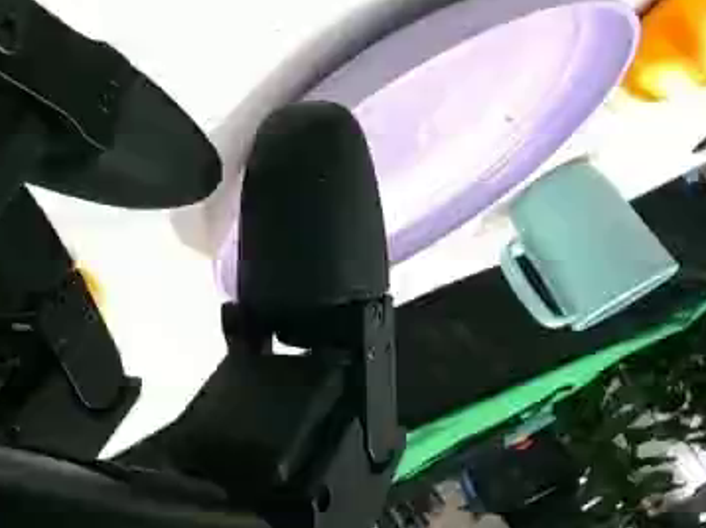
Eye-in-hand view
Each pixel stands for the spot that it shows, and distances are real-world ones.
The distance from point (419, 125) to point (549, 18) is 70 mm.
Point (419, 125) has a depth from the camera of 348 mm.
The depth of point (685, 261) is 1127 mm.
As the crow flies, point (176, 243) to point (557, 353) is 788 mm.
